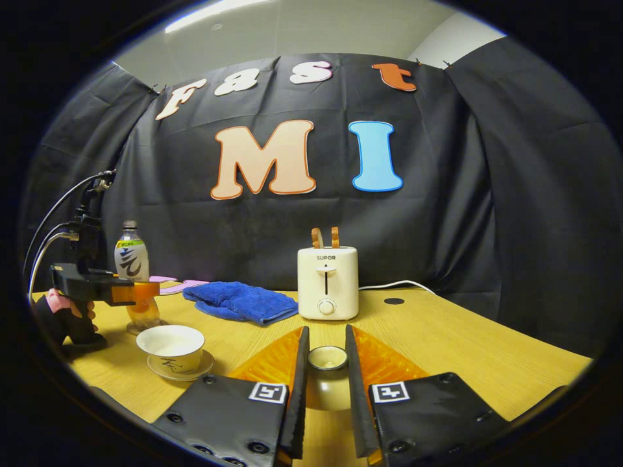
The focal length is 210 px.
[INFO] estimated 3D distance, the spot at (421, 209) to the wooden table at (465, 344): 50 cm.
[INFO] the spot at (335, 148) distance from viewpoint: 69 cm.
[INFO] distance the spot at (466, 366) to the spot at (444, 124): 85 cm.
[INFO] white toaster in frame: Yes.
